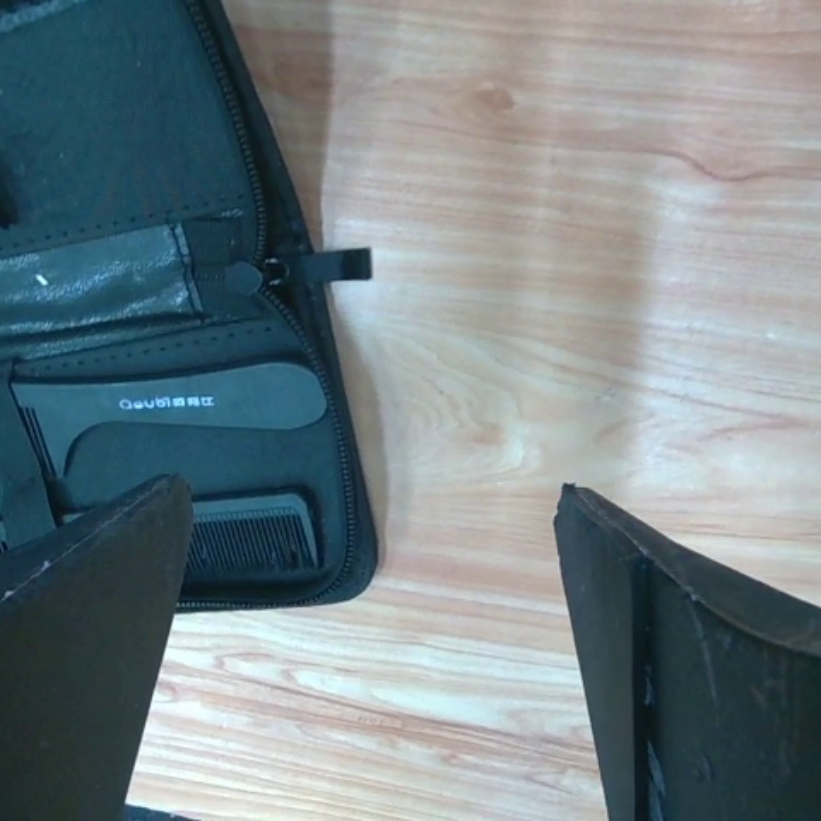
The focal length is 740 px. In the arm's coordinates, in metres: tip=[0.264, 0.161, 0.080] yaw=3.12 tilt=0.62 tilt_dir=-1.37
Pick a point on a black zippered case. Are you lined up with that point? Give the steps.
Black zippered case: at (5, 320)
Where the gripper would land if lowered straight down: (418, 406)
Gap right in the image ≈ -0.123 m
Gap up in the image ≈ 0.024 m
Image right, in the arm's axes = (cos(yaw), sin(yaw)) = (cos(3.12), sin(3.12)) = (-1.000, 0.022)
Image up, in the arm's axes = (-sin(yaw), cos(yaw)) = (-0.022, -1.000)
Move = gap right × image right + gap up × image up = -0.123 × (-1.000, 0.022) + 0.024 × (-0.022, -1.000) = (0.122, -0.027) m
Target = tip + move = (0.264, 0.161) + (0.122, -0.027) = (0.386, 0.134) m
Length of the move = √(0.122² + (-0.027)²) = 0.125 m
Lined up (within 0.02 m)? 0.125 ≥ 0.02, so no
